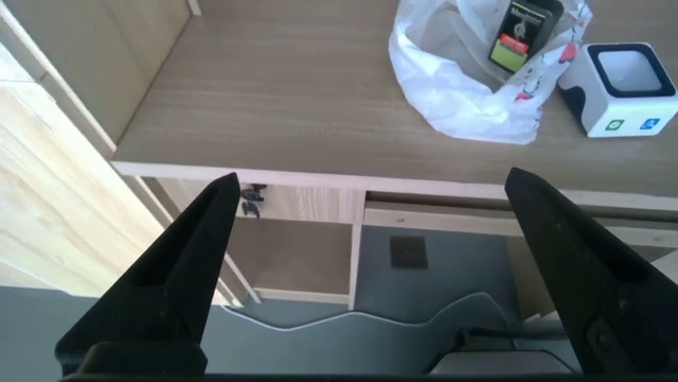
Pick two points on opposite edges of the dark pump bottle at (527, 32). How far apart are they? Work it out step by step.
True size ≈ 6.4 cm
Endpoints: (503, 19), (546, 43)
Apparent size = √((546 − 503)² + (43 − 19)²) = 49 px
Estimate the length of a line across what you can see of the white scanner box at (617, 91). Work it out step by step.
True size ≈ 11.9 cm
Endpoints: (616, 44), (619, 136)
Apparent size = √((619 − 616)² + (136 − 44)²) = 92 px
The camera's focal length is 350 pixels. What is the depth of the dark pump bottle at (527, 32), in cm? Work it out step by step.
Distance from the camera = focal length × true size / apparent size = 350 × 6.4 / 49 = 45.7 cm
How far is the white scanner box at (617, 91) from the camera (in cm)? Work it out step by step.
Distance from the camera = focal length × true size / apparent size = 350 × 11.9 / 92 = 45.3 cm
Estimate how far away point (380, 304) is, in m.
1.029
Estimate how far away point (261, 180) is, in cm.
42.3
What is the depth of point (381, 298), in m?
1.036
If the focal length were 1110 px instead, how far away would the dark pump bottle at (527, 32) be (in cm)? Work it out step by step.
Distance from the camera = focal length × true size / apparent size = 1110 × 6.4 / 49 = 145.0 cm
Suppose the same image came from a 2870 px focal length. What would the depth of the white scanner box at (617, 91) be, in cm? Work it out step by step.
Distance from the camera = focal length × true size / apparent size = 2870 × 11.9 / 92 = 371.2 cm
